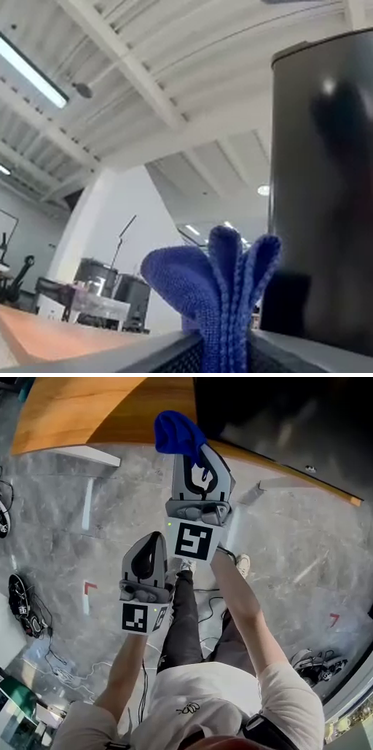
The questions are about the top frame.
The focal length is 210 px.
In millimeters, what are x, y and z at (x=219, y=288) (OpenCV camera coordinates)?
(14, 47, 91)

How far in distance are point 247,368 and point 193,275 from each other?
1.95 inches

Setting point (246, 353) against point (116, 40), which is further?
point (116, 40)

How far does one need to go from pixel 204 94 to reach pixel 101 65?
47.46 inches

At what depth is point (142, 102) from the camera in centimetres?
266.9

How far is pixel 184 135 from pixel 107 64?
1.194 meters

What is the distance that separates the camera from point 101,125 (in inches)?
125.71

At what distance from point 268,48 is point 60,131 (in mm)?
3215

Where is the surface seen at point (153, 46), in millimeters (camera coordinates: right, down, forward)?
(-348, -1375, 1995)

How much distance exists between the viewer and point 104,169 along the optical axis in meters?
3.339

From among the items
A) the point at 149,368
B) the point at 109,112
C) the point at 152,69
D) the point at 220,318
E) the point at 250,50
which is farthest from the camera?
the point at 109,112

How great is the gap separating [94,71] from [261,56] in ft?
6.006

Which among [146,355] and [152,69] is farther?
[152,69]

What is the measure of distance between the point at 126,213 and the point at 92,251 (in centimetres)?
81.0

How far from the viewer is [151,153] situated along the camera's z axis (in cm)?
290.3

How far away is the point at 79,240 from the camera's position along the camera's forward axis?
113.29 inches

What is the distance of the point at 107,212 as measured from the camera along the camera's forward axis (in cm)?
322.7

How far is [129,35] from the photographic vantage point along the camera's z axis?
6.400 feet

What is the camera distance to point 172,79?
2286 millimetres

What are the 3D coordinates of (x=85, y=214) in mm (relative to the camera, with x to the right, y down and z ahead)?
(-1460, 372, 3006)

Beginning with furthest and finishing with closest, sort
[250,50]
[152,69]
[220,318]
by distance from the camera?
[152,69]
[250,50]
[220,318]

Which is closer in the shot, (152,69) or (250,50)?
(250,50)

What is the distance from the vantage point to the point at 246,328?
7.7 cm
